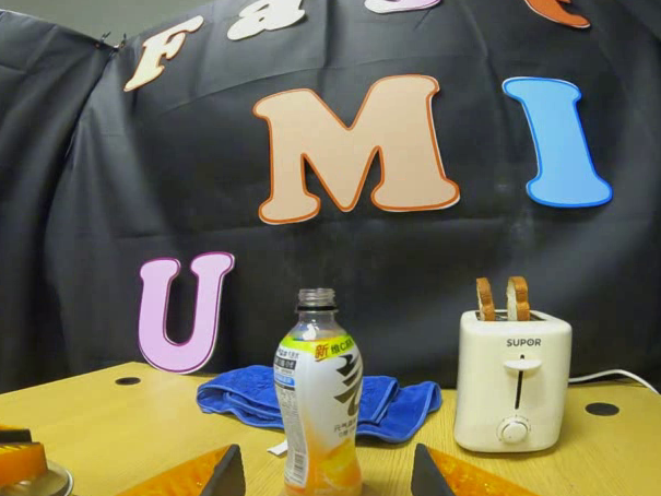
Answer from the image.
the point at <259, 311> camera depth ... 64.7 centimeters.
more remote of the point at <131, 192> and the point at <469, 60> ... The point at <131, 192>.
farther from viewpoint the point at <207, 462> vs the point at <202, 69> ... The point at <202, 69>.
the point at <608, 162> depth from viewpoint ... 43.1 centimeters.
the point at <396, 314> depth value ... 55.6 centimeters.
